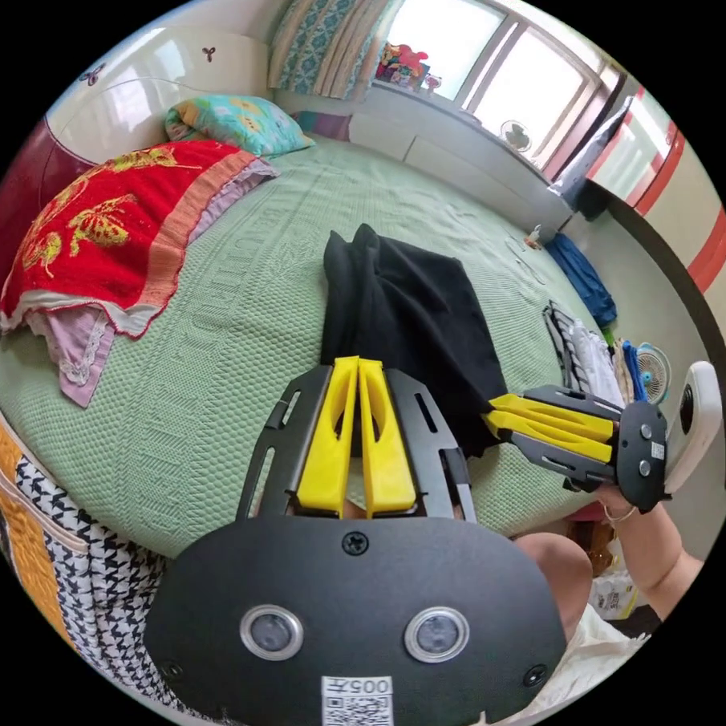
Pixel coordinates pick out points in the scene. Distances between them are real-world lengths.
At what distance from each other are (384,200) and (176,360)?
2.165 feet

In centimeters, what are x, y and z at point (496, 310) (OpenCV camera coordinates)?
(29.7, -11.8, 44.5)

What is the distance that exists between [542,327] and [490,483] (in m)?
0.49

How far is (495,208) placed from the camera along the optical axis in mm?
1252

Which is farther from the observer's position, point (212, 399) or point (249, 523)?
point (212, 399)

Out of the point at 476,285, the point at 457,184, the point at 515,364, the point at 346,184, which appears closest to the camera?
the point at 515,364

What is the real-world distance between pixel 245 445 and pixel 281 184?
2.030 feet

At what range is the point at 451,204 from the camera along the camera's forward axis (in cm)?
84.5

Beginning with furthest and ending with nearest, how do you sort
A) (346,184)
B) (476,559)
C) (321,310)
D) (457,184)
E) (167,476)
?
(457,184) > (346,184) > (321,310) > (167,476) > (476,559)

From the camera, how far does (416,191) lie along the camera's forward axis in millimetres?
740

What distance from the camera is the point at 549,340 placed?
0.50 metres

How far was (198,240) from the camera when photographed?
0.919 ft

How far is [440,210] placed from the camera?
0.69m

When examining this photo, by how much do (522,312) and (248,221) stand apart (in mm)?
664

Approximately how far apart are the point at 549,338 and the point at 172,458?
31.43 inches

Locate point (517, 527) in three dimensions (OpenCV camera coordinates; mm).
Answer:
(243, 251, 243)

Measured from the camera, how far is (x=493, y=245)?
732mm

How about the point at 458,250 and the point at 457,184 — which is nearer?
the point at 458,250

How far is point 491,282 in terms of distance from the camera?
509 mm

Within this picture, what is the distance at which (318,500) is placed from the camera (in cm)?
6.0

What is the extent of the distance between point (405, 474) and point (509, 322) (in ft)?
1.67

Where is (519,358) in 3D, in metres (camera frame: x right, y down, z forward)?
(0.317, -0.011, 0.395)

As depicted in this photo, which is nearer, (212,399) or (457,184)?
(212,399)
